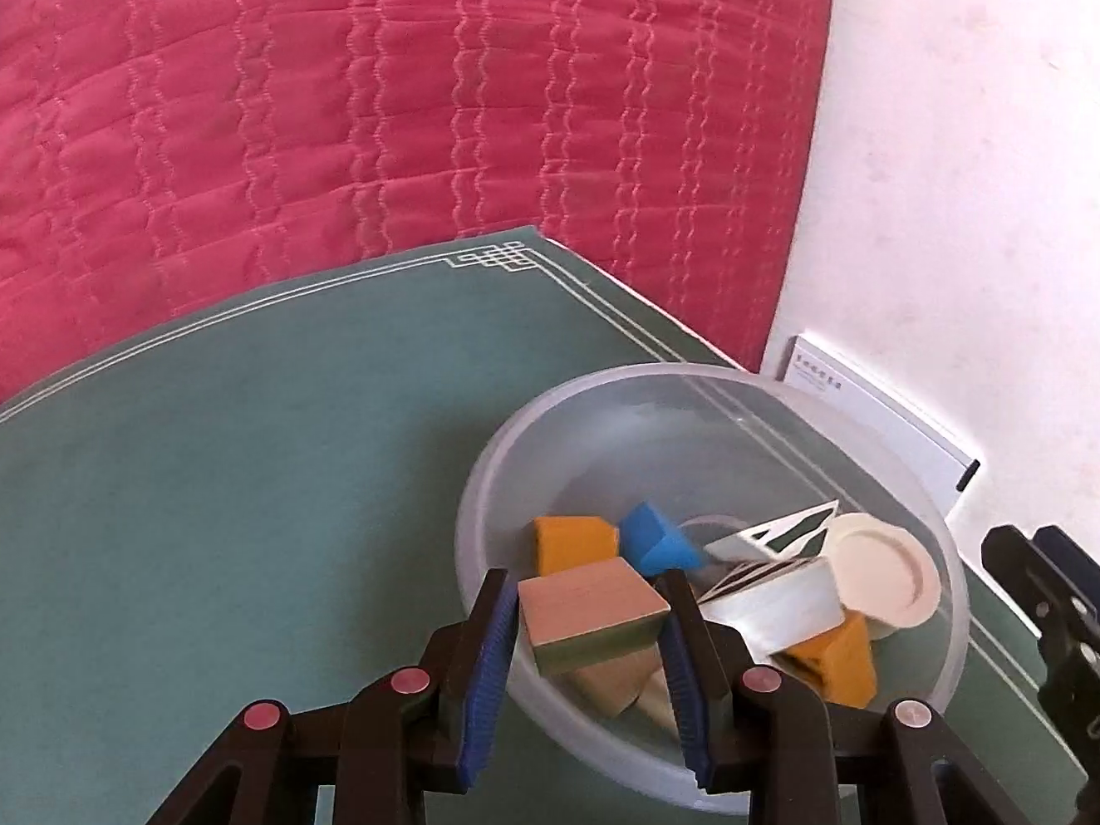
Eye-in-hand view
- Is the red quilt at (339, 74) farther from the camera than the blue block at (655, 539), or is it the other way around?
- the red quilt
- What does the tan wooden block at (592, 614) measure across? A rough figure will do.
- approx. 3 centimetres
- Find the real distance, not the image one, between the blue block at (655, 539) and the white round lid at (887, 572). A rough figure will do.
- approx. 11 centimetres
- How far into the scene is the white round lid, counting from the camera? A rough figure will do.
- approx. 20 centimetres
- Which of the green mat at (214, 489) or the tan wooden block at (592, 614) is the shorter distance from the camera?
- the tan wooden block
